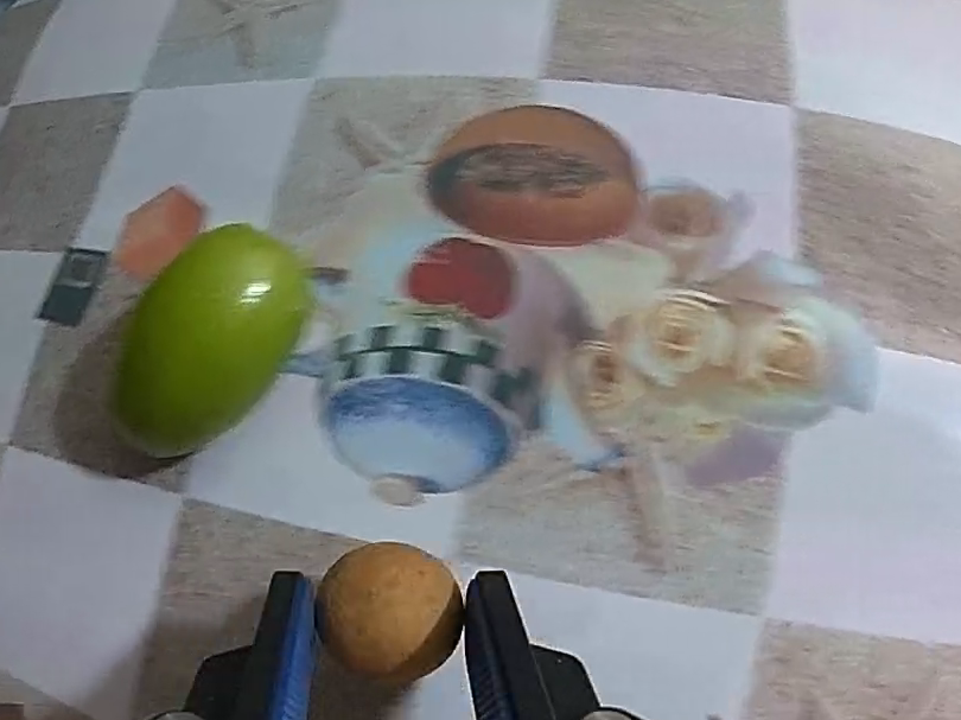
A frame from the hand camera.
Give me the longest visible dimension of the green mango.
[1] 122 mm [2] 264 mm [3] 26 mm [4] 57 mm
[4]
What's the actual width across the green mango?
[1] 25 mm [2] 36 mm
[2]
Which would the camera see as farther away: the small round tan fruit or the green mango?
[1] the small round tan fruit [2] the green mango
[2]
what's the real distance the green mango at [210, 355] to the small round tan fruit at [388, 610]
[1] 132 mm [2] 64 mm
[2]
